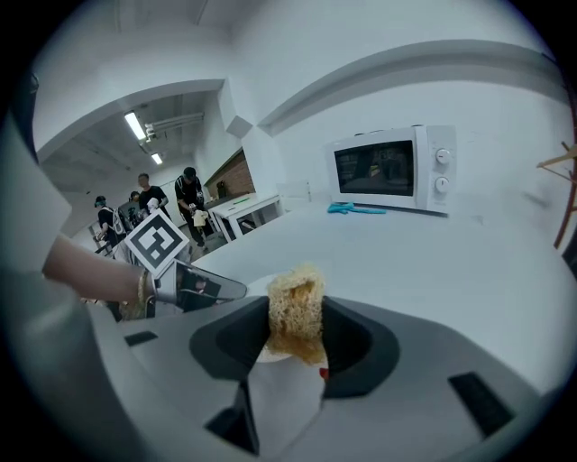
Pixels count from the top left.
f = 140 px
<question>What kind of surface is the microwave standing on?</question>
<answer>A white tabletop</answer>
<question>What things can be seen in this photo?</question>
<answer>A microwave, a blue item beside it, a spongy tan object in a gripper, a black-and-white marker, a smaller table and some people in the background.</answer>
<question>Camera distance of point <380, 292>? Round it.</question>
<answer>approx. 0.18 m</answer>
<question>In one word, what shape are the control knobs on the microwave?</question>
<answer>Round</answer>
